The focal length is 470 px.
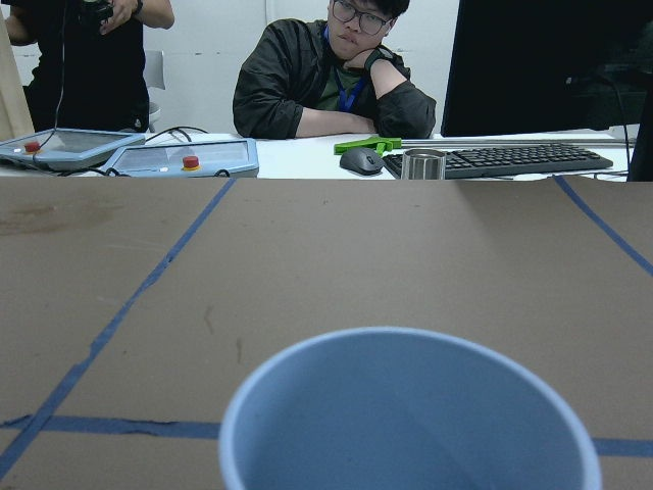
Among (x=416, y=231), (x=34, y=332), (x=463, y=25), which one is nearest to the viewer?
(x=34, y=332)

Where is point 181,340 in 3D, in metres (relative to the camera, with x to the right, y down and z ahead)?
(-0.096, 0.064, 0.309)

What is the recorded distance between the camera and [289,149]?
1.118 meters

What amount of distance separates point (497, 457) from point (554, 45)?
0.628 m

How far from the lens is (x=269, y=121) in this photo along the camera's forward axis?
117.5 cm

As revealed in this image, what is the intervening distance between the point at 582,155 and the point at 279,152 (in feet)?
2.129

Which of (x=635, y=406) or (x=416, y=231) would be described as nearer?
(x=635, y=406)

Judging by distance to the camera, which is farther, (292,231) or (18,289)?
(292,231)

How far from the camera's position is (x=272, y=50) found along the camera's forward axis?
122.7cm

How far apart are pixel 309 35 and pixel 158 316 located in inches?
43.68

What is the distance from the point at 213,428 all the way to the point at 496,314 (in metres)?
0.203

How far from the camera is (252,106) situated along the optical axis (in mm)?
1183

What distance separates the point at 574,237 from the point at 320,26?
42.20 inches

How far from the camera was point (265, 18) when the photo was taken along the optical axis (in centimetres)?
226.8

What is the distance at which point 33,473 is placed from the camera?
21.9 centimetres

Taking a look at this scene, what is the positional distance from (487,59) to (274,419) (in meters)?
0.586

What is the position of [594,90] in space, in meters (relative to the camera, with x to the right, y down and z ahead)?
(0.377, -0.217, 0.666)

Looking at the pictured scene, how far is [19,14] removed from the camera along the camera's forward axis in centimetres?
148.0

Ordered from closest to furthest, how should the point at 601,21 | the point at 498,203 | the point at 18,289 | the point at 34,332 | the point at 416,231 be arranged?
the point at 34,332, the point at 18,289, the point at 416,231, the point at 498,203, the point at 601,21

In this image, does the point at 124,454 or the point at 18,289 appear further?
the point at 18,289

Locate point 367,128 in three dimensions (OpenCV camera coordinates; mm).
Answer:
(106, -305, 1246)

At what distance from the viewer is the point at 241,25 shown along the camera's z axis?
7.499 ft

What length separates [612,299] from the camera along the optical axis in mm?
346
